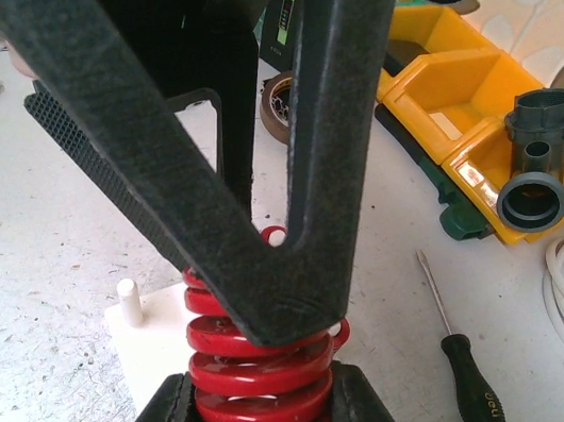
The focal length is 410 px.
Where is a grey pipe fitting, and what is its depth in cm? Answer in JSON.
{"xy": [545, 119], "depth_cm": 39.6}
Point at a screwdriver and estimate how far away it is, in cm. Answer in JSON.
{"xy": [481, 411], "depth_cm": 31.8}
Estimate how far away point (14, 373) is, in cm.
30.2
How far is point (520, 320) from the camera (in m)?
0.403
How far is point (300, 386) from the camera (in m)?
0.081
